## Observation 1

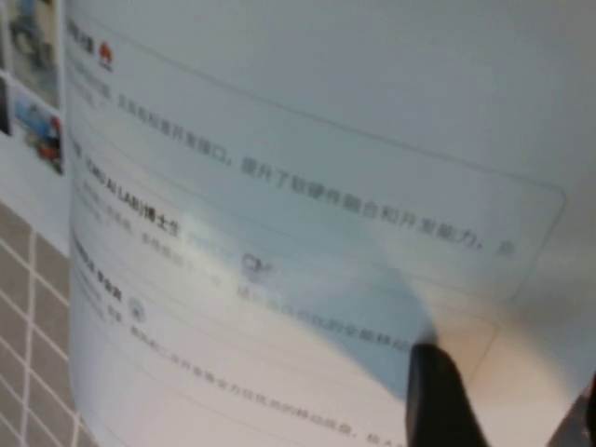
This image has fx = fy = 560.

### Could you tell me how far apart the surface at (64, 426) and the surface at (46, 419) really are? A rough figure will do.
2 cm

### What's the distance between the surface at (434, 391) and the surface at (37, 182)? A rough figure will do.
23 cm

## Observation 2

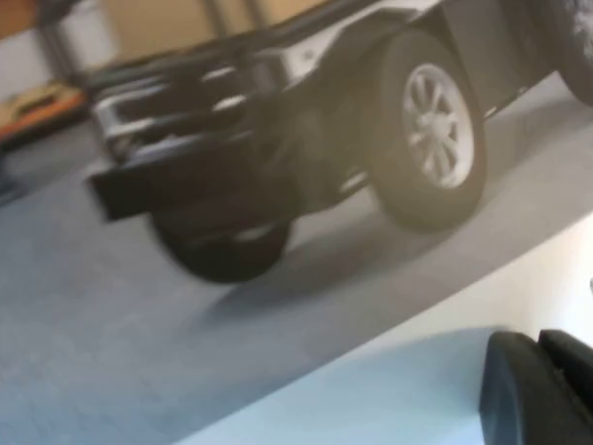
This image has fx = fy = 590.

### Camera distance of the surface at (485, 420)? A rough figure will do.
11 cm

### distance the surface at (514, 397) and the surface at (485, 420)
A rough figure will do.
3 cm

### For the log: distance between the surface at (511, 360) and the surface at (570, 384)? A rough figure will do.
1 cm

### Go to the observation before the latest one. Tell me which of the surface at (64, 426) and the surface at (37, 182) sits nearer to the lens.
The surface at (37, 182)

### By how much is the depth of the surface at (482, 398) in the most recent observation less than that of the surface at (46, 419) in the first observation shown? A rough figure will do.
26 cm

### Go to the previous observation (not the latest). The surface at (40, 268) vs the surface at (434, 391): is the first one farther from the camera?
Yes

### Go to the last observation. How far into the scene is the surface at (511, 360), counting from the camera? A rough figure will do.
10 cm

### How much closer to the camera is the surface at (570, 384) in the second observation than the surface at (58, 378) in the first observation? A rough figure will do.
25 cm

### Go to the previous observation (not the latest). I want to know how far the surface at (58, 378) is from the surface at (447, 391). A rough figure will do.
31 cm

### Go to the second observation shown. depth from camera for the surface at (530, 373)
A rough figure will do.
9 cm

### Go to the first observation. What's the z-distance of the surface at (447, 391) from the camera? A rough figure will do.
9 cm

